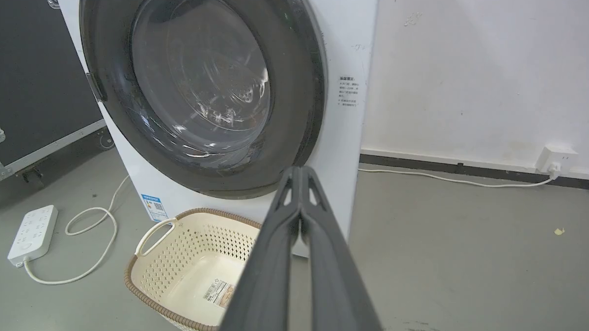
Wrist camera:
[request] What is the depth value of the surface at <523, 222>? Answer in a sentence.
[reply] Its depth is about 738 mm.
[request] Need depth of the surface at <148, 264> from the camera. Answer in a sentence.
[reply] Its depth is about 540 mm.
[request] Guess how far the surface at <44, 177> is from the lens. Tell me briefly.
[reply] Roughly 1050 mm.
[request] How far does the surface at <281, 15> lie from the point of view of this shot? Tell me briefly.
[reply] Estimated at 315 mm.
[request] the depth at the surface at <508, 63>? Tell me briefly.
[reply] Around 721 mm.
